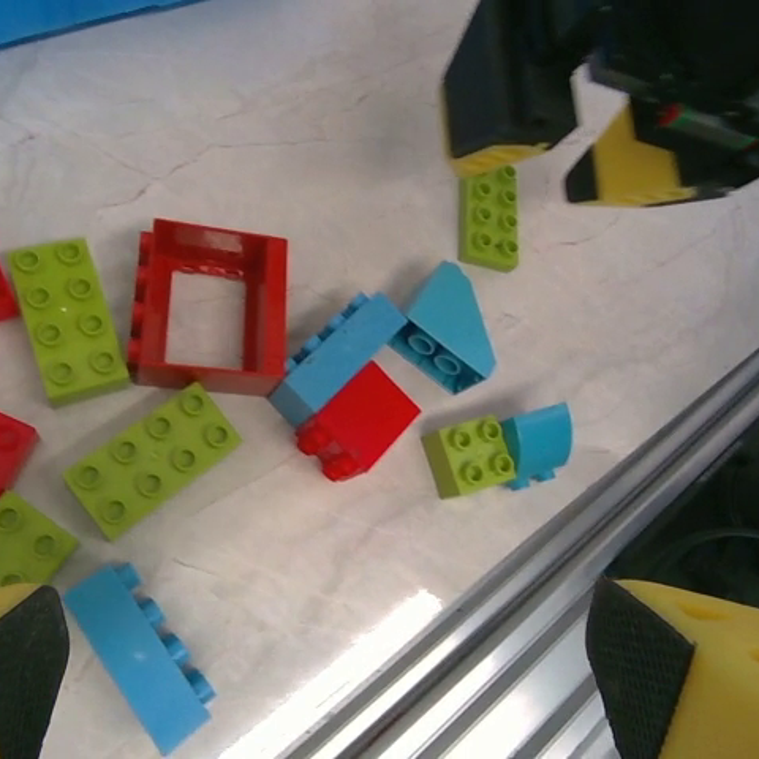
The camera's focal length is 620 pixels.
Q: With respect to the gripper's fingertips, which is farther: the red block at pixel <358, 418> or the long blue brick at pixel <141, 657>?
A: the red block
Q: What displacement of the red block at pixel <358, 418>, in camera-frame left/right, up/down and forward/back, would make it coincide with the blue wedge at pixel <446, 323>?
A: right: 4.2 centimeters, then up: 4.2 centimeters, then forward: 2.6 centimeters
